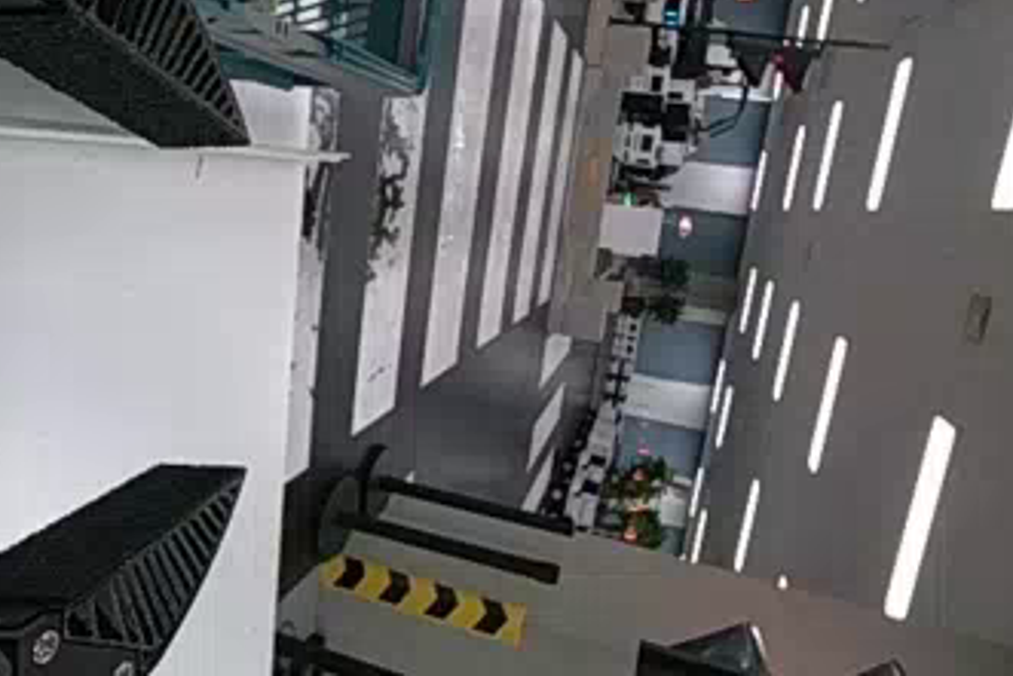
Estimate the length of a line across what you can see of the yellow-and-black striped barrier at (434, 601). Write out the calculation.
Real size: about 79.2 cm
Opposite edges: (322, 569), (522, 627)
Apparent size = sqrt((522 - 322)^2 + (627 - 569)^2) = 208 px
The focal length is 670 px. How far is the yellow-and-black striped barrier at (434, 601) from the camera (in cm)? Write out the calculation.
Distance = focal length * real size / apparent size = 670 * 79.2 / 208 = 255.1 cm
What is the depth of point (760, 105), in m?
12.33
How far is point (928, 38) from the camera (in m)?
5.04
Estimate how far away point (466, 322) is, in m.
3.90
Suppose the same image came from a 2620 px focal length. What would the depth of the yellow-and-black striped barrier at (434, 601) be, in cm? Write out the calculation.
Distance = focal length * real size / apparent size = 2620 * 79.2 / 208 = 997.6 cm
